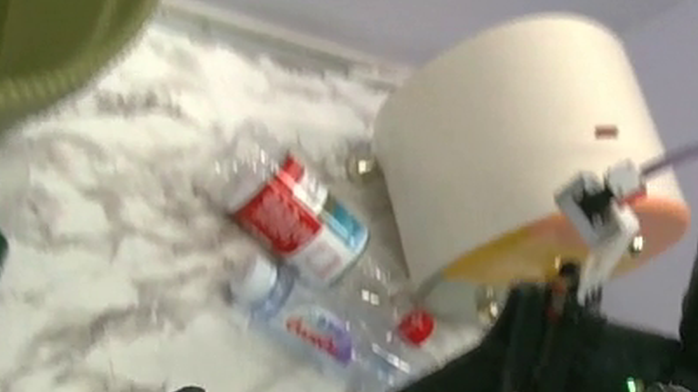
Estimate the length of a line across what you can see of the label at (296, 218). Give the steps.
Physical span: about 8.5 cm
Edges: (263, 188), (348, 265)
Apparent span = sqrt((348 - 263)^2 + (265 - 188)^2) = 115 px
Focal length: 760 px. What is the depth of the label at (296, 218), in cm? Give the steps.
Distance = focal length * physical span / apparent span = 760 * 8.5 / 115 = 56.2 cm
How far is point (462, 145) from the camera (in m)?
0.587
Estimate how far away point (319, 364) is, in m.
0.591
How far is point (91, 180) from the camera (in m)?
0.497
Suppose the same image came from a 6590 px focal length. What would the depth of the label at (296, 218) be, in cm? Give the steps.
Distance = focal length * physical span / apparent span = 6590 * 8.5 / 115 = 487.1 cm
